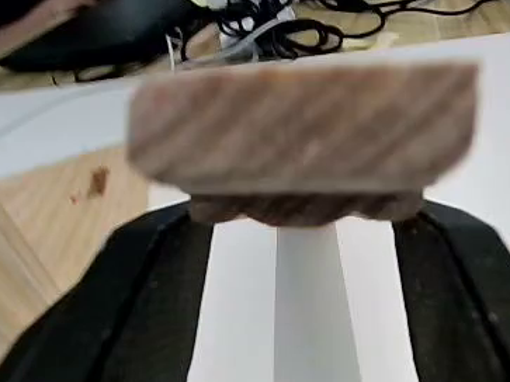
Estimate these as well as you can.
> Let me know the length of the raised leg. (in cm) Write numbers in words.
five centimetres
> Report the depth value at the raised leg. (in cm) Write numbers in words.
six centimetres
